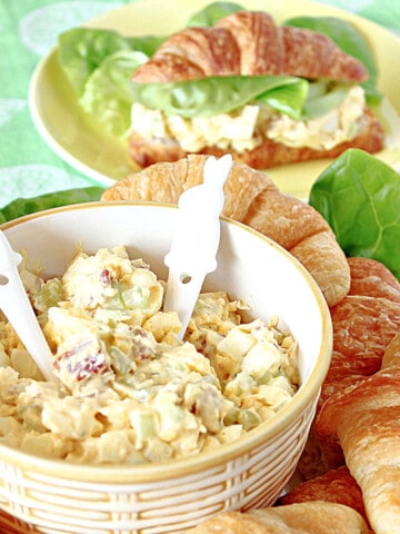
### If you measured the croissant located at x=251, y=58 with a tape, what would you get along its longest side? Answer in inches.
4.9 inches

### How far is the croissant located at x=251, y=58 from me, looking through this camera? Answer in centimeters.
72.8 centimeters

